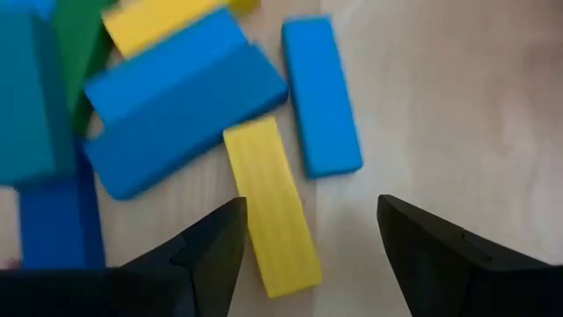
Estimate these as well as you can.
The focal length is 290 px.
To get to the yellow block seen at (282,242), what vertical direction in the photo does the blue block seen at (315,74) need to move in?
down
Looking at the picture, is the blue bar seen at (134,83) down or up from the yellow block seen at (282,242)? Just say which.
up
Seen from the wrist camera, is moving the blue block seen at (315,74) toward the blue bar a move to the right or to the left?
left
